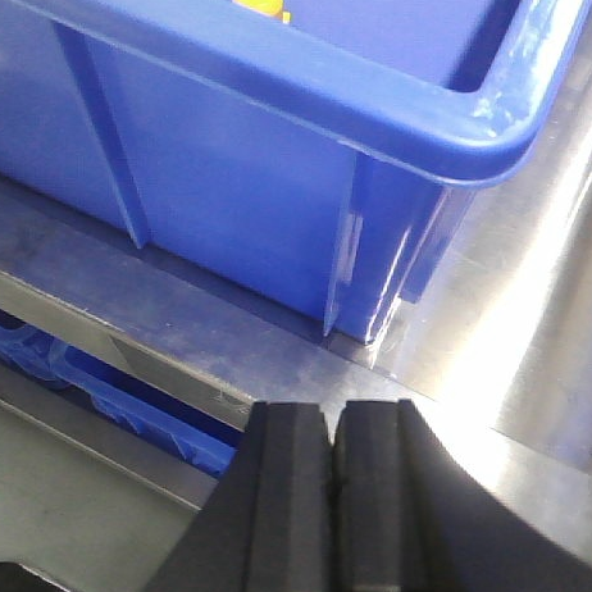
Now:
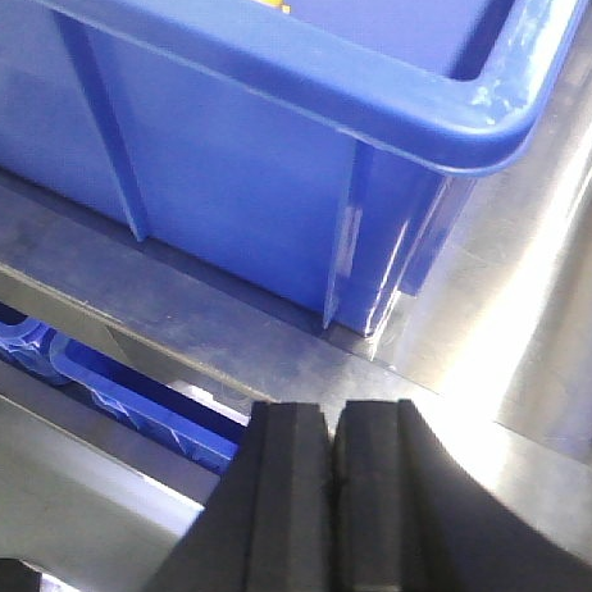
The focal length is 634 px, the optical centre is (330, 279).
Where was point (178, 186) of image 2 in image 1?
[178, 194]
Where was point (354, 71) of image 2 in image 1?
[354, 82]
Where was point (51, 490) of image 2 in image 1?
[50, 493]
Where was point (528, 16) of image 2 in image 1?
[530, 26]
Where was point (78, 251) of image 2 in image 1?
[78, 259]
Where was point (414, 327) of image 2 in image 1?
[414, 334]
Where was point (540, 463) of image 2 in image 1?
[541, 472]
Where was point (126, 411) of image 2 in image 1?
[125, 415]
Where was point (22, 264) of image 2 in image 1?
[21, 271]
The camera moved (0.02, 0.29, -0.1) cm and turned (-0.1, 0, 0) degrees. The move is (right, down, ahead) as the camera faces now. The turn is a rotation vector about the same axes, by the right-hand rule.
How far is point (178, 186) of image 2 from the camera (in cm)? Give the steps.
Match in image 1: (178, 194)
Lens distortion: small
Corrected for the turn = (178, 194) rotated by (0.1, 0, 0) degrees = (178, 193)
Disparity in y = 193 - 186 = 7 px, too small to triangulate
Depth by eye ≈ 26.4 cm
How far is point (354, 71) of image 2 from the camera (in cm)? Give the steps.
Match in image 1: (354, 82)
Lens distortion: small
Corrected for the turn = (354, 82) rotated by (0.1, 0, 0) degrees = (354, 81)
Disparity in y = 81 - 71 = 10 px
Pixels from centre = 81 - 279 = -198 px
Depth = (focal length · move down - pixels from centre · move ahead) / disparity = (634 · 0.29 - (-198) · (-0.1)) / 10 = (183.86 - 19.8) / 10 = 164.06 / 10 = 16.4 cm
